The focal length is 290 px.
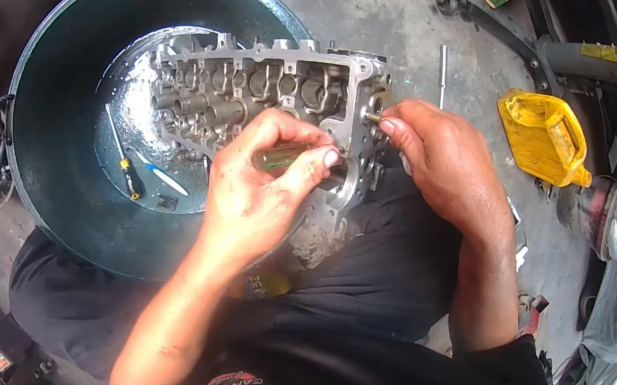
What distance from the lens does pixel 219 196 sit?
19.4 centimetres

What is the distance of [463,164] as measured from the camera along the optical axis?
20.1 centimetres

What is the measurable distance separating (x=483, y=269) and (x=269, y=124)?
217mm

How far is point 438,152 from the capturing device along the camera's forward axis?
207 millimetres

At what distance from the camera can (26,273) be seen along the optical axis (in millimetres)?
257

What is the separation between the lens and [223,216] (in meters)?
0.196

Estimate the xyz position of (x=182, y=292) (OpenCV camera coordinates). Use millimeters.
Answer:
(-101, 81, 210)

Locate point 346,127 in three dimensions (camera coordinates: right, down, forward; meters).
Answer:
(0.036, -0.059, 0.261)

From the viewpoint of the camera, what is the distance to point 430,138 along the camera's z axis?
214mm

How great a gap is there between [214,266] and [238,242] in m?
0.028

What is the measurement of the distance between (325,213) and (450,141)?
15.0 cm

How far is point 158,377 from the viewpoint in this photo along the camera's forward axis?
215mm

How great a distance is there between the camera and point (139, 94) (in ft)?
1.827

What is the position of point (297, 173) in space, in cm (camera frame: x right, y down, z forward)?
(-0.7, -1.4, 20.6)

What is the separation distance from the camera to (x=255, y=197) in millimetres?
196
